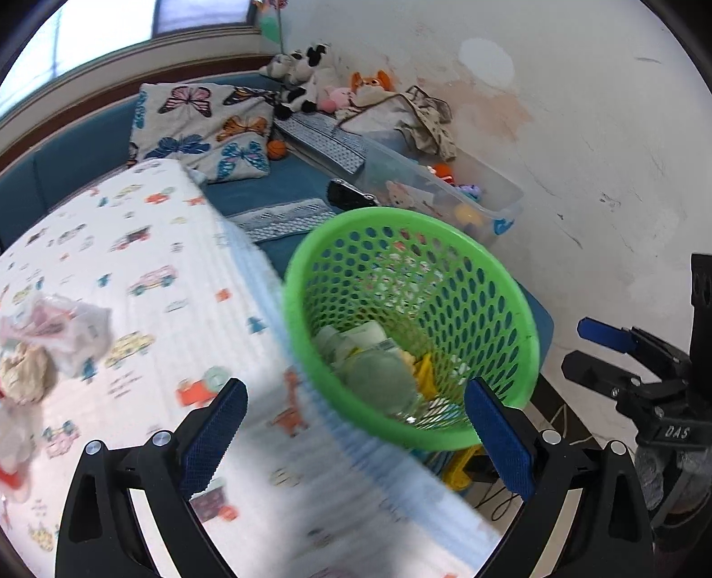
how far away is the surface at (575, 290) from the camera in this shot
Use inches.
26.1
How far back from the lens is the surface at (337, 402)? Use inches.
6.9
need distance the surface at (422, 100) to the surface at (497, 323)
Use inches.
30.5
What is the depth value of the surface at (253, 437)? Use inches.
6.0
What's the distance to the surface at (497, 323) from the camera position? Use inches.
12.4
